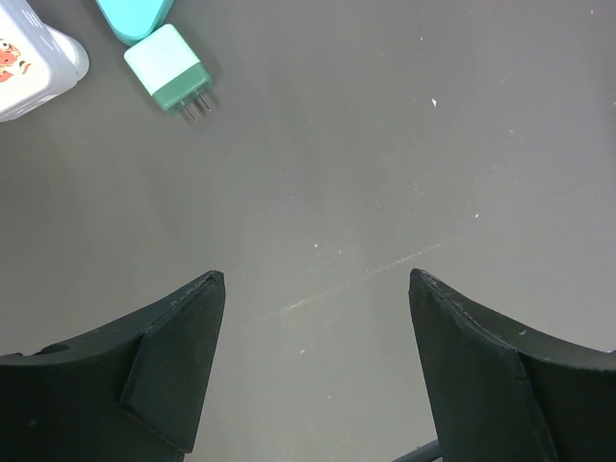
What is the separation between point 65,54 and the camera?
22.8 centimetres

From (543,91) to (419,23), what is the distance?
130mm

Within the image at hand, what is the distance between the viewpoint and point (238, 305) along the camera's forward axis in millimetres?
310

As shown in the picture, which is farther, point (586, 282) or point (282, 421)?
point (586, 282)

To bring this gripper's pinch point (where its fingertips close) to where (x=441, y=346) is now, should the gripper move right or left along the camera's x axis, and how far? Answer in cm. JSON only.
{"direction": "right", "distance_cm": 3.6}

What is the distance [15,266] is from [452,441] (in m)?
0.314

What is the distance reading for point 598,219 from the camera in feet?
1.180

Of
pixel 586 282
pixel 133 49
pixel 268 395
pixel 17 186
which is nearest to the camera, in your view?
pixel 133 49

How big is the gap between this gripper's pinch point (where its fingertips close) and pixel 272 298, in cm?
17.2

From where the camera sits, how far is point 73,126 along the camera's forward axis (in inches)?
10.63

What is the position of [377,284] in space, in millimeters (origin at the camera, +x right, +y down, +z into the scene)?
(57, 46, 329)

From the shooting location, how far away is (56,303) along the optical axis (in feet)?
0.934

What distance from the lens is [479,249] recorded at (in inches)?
13.45

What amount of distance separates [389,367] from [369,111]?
226 millimetres

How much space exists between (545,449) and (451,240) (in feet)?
0.938

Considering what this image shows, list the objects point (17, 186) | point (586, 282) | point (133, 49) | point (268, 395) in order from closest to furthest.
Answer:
point (133, 49) < point (17, 186) < point (268, 395) < point (586, 282)

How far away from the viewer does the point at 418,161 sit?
0.320 meters

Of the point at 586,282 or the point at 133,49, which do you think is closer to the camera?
the point at 133,49

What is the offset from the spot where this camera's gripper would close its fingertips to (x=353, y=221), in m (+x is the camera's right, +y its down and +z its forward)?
(0.033, -0.027, 0.168)

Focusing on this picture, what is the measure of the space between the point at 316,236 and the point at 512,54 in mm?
231

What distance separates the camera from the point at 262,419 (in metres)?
0.328

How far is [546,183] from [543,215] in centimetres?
2.9

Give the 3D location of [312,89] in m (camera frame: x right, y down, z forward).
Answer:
(-0.001, -0.112, 0.296)

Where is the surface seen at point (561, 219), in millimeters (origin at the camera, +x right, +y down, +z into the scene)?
(235, -11, 352)

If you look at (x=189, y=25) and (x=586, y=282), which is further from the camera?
(x=586, y=282)

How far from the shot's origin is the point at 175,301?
108 millimetres

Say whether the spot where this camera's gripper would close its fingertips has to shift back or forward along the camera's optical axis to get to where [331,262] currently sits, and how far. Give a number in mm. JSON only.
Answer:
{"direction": "forward", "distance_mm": 169}
